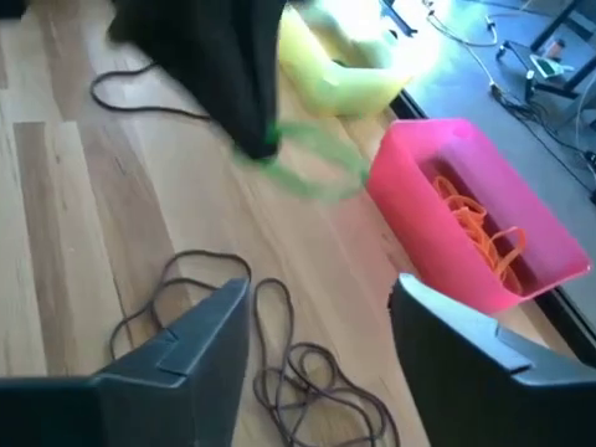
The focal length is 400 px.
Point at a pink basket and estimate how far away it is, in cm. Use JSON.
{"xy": [432, 148], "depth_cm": 42.8}
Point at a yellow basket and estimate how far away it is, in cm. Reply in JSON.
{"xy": [349, 73], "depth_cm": 40.2}
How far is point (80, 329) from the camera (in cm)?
23.8
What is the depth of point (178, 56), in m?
0.16
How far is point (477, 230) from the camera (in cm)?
38.0
